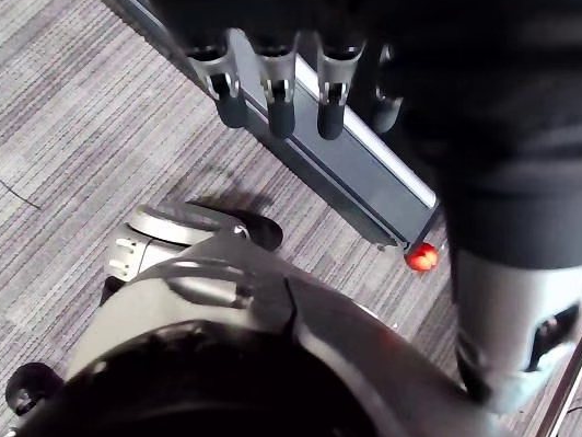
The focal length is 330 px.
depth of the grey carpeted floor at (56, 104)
Around 51.3 centimeters.
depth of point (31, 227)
Around 50.6 centimeters.
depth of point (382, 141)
Around 46.5 centimeters.
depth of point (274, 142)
Around 53.5 centimeters.
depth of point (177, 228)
Around 26.7 centimeters.
